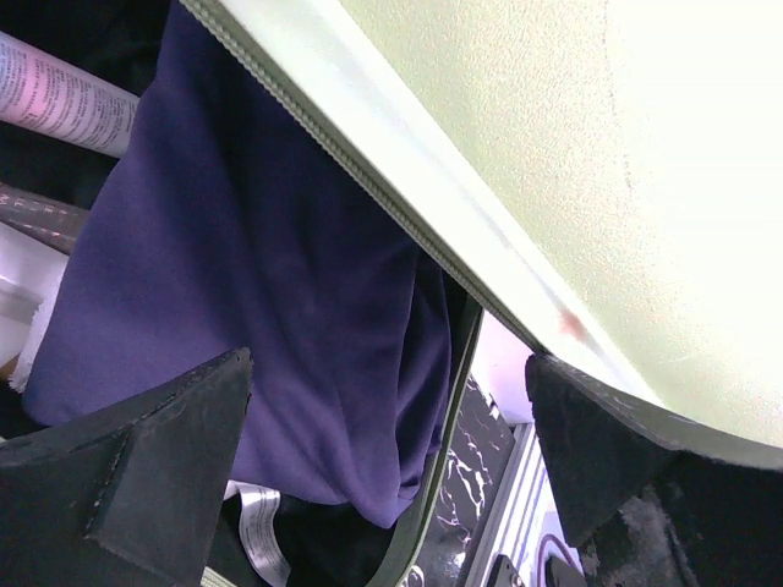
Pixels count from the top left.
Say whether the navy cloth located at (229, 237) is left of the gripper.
yep

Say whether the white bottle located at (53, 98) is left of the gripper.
yep

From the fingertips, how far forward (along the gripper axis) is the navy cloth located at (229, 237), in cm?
around 12.0cm

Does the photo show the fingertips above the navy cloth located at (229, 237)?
nope

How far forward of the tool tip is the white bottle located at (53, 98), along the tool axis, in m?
around 0.176m

